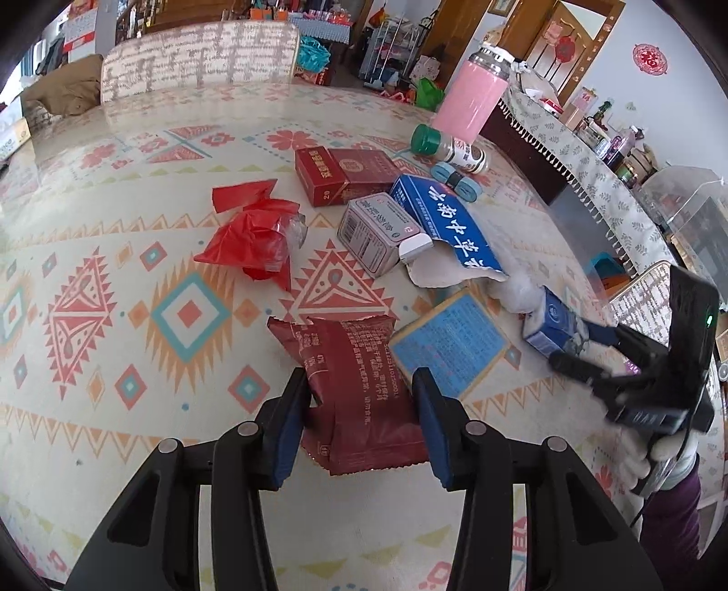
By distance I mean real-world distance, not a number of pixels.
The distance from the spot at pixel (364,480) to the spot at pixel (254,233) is fifteen centimetres.
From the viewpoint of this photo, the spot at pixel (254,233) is sixteen centimetres away.
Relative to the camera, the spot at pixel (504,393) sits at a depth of seventeen centimetres.
